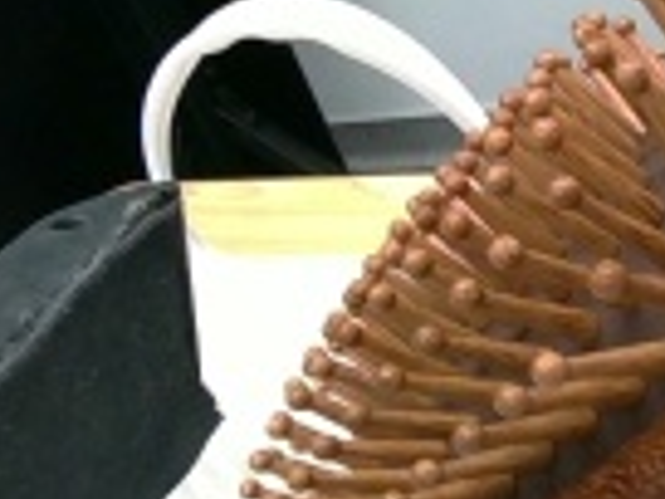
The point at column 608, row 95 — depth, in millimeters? 88 mm.
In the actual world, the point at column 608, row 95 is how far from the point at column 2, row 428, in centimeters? 5.2 cm.
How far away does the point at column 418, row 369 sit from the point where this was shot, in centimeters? 11.4 cm.
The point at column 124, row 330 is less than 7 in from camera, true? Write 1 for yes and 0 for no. 1
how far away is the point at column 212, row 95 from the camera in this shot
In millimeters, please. 1530 mm.
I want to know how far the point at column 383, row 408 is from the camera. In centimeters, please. 12.6 cm.
